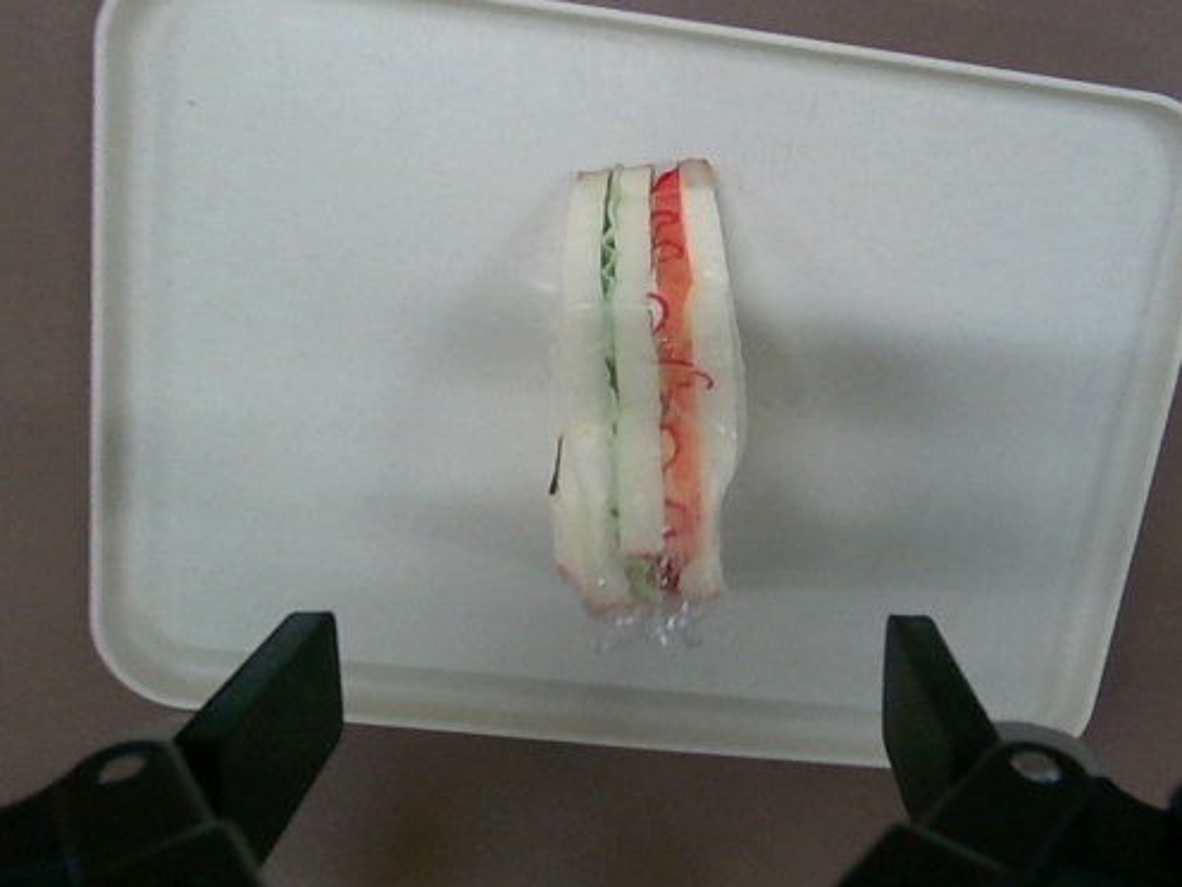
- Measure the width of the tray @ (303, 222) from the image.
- Best guess: 26.9 centimeters.
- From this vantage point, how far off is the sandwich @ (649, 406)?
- Roughly 25.7 centimeters from the viewpoint.
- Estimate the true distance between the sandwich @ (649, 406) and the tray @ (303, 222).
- Straight line: 14.5 centimeters.
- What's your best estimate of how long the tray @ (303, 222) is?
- Roughly 38.0 centimeters.
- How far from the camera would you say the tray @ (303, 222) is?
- The tray @ (303, 222) sits about 31.4 centimeters away.
